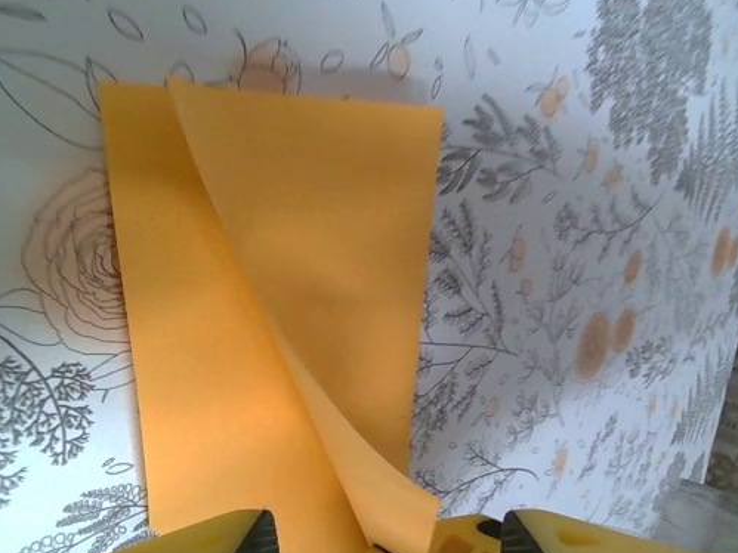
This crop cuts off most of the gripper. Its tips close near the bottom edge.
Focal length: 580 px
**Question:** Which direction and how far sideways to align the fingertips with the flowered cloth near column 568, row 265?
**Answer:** right: 9 cm

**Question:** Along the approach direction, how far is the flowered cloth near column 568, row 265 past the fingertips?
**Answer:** 19 cm

